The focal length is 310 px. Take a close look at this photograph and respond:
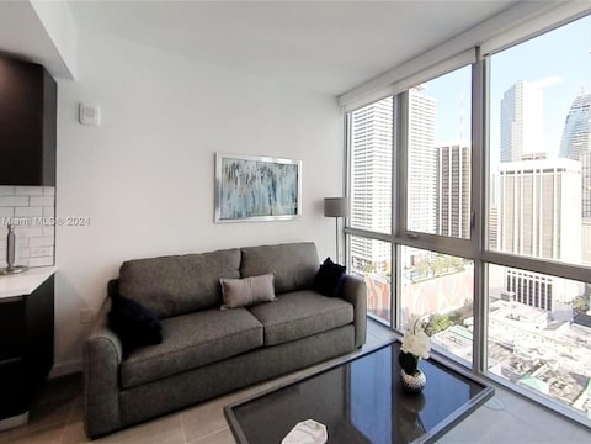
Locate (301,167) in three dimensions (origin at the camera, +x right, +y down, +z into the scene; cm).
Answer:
(9, -63, 360)

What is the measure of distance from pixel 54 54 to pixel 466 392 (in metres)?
3.20

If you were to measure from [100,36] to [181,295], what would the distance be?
2212mm

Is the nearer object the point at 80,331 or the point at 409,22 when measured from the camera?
the point at 409,22

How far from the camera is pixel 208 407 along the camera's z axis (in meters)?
2.19

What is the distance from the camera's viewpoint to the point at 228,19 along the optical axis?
235cm

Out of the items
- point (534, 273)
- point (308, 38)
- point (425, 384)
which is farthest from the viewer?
point (308, 38)

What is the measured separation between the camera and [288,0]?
81.9 inches

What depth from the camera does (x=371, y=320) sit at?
3550 mm

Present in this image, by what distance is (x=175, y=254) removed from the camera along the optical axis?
301 centimetres

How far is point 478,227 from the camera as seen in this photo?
2.32m

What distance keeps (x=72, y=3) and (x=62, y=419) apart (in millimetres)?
2750

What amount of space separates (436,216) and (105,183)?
288 centimetres

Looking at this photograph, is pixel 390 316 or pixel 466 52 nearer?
pixel 466 52

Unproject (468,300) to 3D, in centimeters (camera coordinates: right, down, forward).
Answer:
(145, 65, 246)

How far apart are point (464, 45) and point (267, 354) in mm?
2821

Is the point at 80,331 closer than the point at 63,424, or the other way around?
the point at 63,424

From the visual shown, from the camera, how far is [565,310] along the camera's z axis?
1.89 m

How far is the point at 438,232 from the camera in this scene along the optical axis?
272cm

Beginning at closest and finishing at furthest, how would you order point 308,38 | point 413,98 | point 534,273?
point 534,273 → point 308,38 → point 413,98

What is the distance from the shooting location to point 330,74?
3242mm

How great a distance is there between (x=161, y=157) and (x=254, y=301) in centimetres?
154

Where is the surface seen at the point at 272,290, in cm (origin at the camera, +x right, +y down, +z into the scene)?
(-19, 63, 291)
